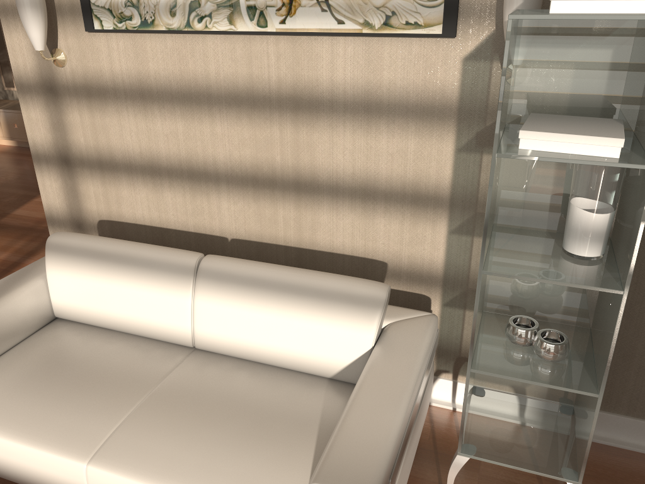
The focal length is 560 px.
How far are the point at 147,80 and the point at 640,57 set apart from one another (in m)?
1.82

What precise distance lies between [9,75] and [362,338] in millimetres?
6816

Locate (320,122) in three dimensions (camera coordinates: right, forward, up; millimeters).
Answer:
(-9, 2158, 461)

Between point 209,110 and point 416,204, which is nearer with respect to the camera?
point 416,204

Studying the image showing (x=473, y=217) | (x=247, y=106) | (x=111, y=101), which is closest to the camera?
(x=473, y=217)

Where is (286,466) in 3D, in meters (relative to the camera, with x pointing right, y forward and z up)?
(-0.10, 1.62, -0.65)

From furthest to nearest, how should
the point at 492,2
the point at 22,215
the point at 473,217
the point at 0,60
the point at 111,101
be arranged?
the point at 0,60
the point at 22,215
the point at 111,101
the point at 473,217
the point at 492,2

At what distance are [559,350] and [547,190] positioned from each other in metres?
0.48

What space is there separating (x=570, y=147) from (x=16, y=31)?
238 cm

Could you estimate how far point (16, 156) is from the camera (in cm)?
625

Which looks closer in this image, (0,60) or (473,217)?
(473,217)

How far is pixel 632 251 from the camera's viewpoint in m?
1.35

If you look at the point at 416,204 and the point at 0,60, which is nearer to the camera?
the point at 416,204

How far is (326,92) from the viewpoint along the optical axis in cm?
210

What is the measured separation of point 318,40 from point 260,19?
0.77 ft

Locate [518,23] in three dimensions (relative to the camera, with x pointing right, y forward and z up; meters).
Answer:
(0.53, 1.53, 0.60)

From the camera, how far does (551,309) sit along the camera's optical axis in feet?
6.02

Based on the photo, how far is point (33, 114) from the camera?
264 centimetres

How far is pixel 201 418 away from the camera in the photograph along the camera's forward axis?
1.80 m

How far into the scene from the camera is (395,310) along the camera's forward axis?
6.74ft

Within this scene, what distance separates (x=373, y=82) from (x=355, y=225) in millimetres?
572

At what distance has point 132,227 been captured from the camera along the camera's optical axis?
2.70 meters

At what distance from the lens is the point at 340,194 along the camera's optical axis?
225 centimetres
